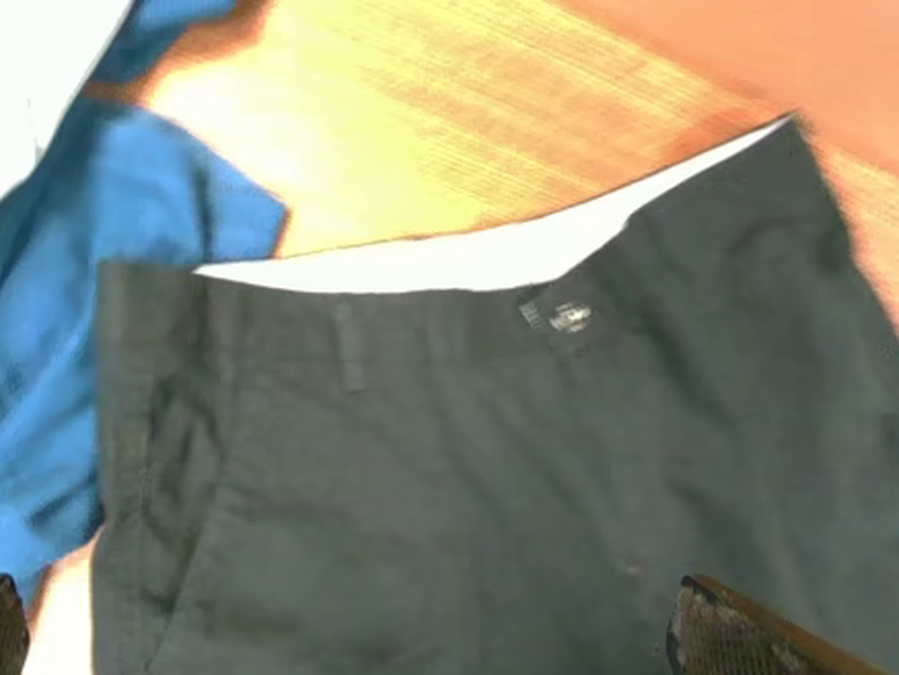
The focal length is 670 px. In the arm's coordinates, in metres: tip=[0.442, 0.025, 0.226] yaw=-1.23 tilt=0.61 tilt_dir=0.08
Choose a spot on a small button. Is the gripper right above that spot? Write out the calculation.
Small button: at (568, 315)
Where the gripper would land: (262, 503)
Offset right in the image ~ 0.164 m
Offset up in the image ~ 0.102 m
Image right, in the arm's axes = (cos(yaw), sin(yaw)) = (cos(-1.23), sin(-1.23)) = (0.334, -0.942)
Image up, in the arm's axes = (-sin(yaw), cos(yaw)) = (0.942, 0.334)
Move = offset right * image right + offset up * image up = 0.164 * (0.334, -0.942) + 0.102 * (0.942, 0.334) = (0.151, -0.120) m
New position = tip + move = (0.442, 0.025) + (0.151, -0.120) = (0.593, -0.095) m
Distance to move = sqrt(0.151**2 + (-0.120)**2) = 0.193 m
Lined up (within 0.02 m)? 0.193 >= 0.02, so no
